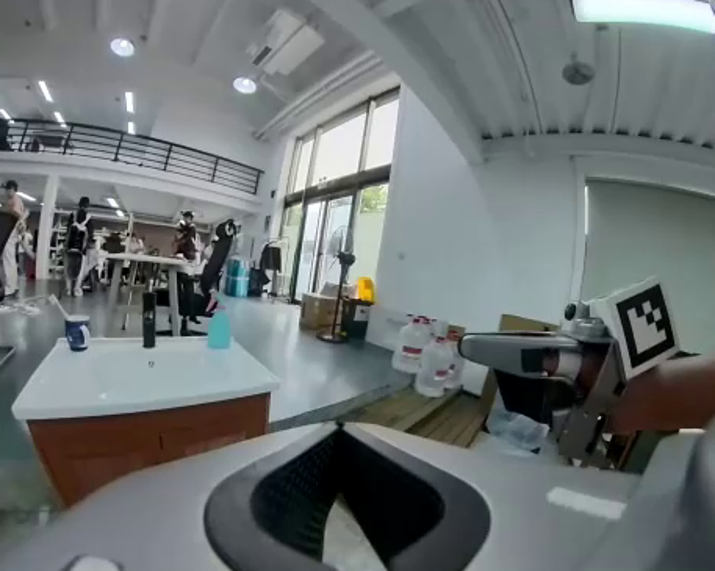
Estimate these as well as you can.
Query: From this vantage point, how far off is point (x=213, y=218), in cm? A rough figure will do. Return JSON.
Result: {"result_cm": 668}
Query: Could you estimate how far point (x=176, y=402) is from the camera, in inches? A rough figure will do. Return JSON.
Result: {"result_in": 14}
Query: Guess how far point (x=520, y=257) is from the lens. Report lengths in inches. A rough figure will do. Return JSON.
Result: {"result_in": 85}
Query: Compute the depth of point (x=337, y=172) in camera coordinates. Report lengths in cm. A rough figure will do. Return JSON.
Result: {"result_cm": 460}
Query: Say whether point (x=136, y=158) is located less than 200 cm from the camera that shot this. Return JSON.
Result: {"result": false}
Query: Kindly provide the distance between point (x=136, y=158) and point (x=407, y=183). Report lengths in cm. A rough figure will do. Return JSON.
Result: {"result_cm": 596}
